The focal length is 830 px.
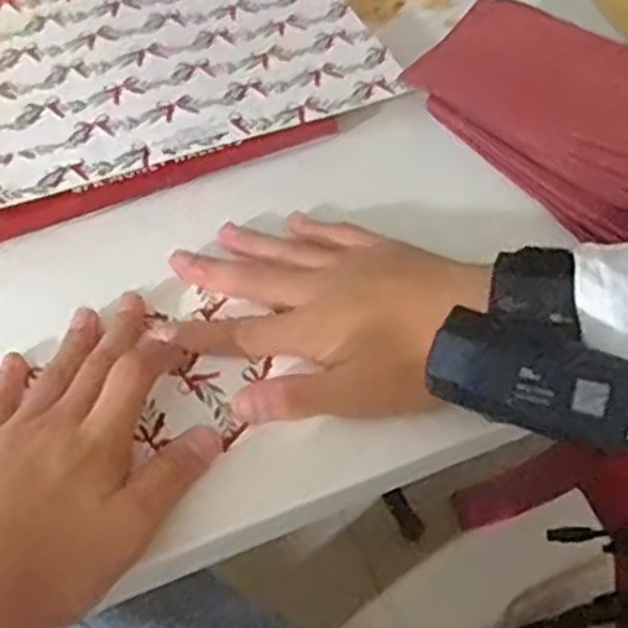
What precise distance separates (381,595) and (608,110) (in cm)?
59.2

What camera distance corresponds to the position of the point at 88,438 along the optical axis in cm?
30.8

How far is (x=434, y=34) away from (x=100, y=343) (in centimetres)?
30.3

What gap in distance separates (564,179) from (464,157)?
5.9cm

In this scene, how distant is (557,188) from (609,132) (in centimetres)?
4.1

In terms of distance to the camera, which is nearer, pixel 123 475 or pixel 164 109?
pixel 123 475

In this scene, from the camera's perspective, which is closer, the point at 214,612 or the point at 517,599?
the point at 214,612

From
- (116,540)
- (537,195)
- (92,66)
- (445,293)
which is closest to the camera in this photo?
(116,540)

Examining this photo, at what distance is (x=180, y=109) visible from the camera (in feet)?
1.456

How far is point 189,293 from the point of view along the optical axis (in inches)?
15.31

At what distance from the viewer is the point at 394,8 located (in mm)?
544

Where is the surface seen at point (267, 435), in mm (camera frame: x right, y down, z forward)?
(-19, 50, 341)

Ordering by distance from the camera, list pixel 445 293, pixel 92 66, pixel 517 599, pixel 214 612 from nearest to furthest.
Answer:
pixel 445 293, pixel 214 612, pixel 92 66, pixel 517 599

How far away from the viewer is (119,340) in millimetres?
360

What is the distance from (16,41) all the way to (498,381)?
1.182 feet

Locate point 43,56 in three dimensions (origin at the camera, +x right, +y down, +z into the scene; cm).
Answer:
(-15.4, -14.7, 47.1)

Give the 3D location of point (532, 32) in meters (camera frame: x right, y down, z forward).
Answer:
(0.129, -0.166, 0.478)

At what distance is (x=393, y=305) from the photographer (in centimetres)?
33.4

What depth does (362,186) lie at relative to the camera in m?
0.440

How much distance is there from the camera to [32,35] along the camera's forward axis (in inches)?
18.96

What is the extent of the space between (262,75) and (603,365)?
10.97 inches

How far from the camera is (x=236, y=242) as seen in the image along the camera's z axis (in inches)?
15.88

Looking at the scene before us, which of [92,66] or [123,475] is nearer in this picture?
[123,475]
